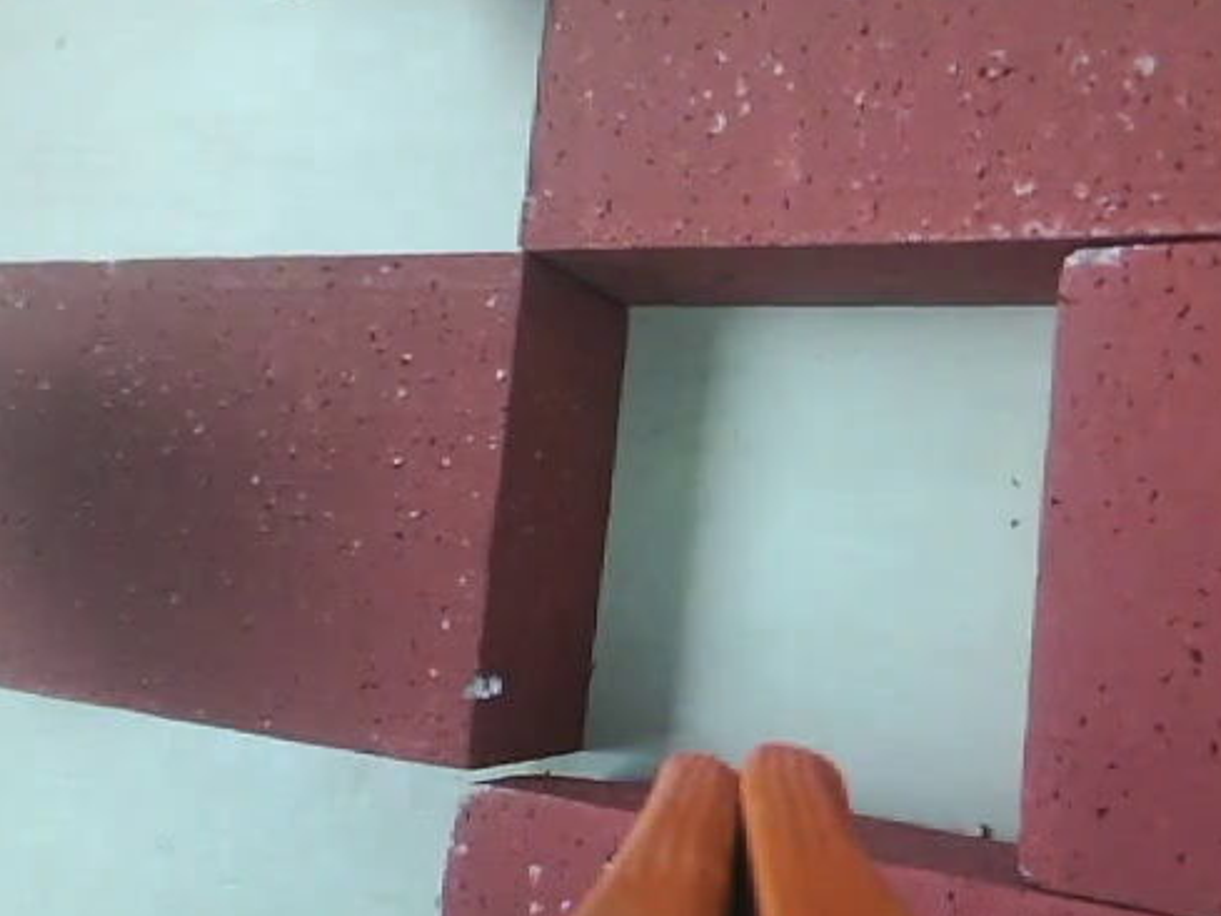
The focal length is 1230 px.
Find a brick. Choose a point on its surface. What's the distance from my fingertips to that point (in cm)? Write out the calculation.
Where the fingertips would meet: pixel (745, 846), depth ≈ 12.0 cm
Brick: pixel (273, 495), depth ≈ 30.7 cm
Ahead = object depth − fingertip depth = 30.7 − 12.0 = 18.7 cm
Right of the fingertips ≈ -11.8 cm
Down from the fingertips ≈ -3.8 cm
Straight-line distance = √(ahead² + right² + down²) = √(18.7² + (-11.8)² + (-3.8)²) = 22.4 cm
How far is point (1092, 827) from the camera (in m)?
0.220
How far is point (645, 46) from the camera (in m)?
0.279
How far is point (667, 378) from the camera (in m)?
0.317
